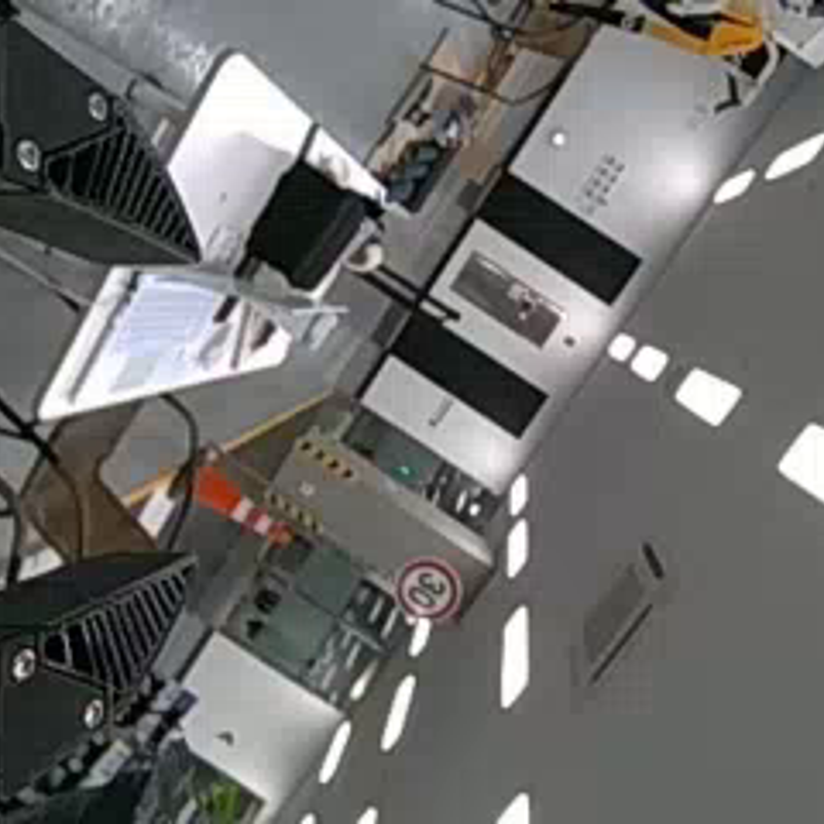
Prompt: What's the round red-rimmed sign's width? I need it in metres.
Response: 0.44 m

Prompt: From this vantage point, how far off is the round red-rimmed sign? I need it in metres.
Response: 5.00 m

